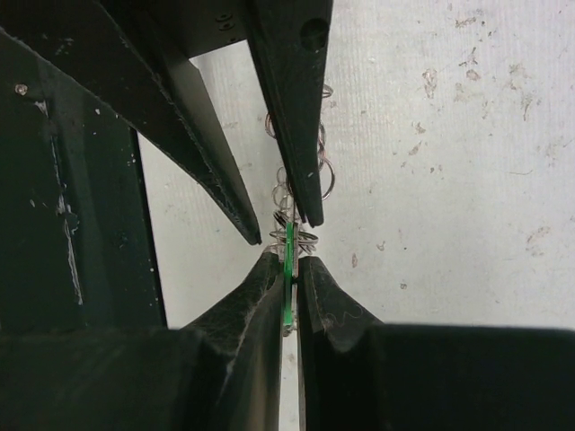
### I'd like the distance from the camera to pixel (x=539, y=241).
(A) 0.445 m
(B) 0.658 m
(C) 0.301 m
C

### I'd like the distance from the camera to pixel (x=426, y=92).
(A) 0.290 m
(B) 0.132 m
A

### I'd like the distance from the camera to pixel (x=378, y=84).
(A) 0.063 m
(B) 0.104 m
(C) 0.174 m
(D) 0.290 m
D

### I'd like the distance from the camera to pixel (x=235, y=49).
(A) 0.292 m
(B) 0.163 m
A

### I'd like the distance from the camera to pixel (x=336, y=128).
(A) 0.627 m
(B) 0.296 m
B

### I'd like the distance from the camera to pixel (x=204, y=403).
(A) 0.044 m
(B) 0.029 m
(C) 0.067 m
A

